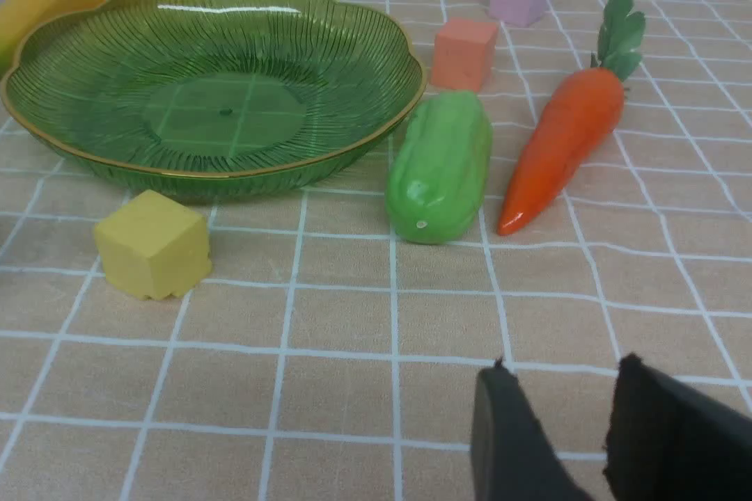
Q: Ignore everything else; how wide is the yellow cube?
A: 4.8 centimeters
